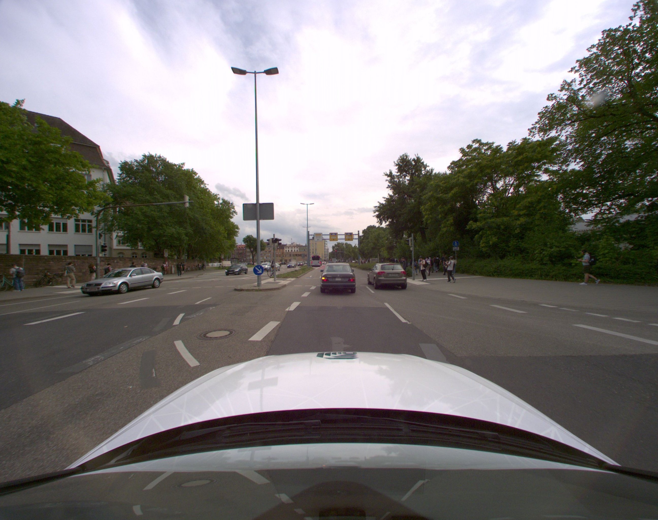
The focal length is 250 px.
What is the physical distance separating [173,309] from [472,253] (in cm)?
2265

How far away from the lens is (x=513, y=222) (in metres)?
18.4

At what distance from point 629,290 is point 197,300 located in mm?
17839

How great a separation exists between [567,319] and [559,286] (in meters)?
7.83

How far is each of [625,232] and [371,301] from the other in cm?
1820

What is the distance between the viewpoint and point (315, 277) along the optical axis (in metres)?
20.9

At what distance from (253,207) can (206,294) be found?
18.2 feet

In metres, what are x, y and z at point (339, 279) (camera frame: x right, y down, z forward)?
(0.26, 0.90, 10.64)

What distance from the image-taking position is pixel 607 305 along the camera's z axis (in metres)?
8.19

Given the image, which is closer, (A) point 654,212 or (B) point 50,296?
(B) point 50,296

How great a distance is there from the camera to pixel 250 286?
13304mm

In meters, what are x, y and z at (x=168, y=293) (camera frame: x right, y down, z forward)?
(-8.28, 1.72, 12.32)

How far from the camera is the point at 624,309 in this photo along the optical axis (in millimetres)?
7485

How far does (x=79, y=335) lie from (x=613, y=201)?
96.1ft

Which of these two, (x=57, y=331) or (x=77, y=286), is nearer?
(x=57, y=331)

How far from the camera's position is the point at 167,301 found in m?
9.50

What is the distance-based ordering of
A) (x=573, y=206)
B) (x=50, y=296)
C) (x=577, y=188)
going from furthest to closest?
(x=573, y=206) → (x=577, y=188) → (x=50, y=296)

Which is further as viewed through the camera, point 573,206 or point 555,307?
point 573,206

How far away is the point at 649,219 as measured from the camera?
14.2 meters

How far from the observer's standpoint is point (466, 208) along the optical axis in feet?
84.9

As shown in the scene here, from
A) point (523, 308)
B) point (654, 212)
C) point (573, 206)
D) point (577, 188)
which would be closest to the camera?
point (523, 308)

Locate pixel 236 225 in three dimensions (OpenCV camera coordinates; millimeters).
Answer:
(-18879, -6322, 47992)

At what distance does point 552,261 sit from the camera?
51.5 feet
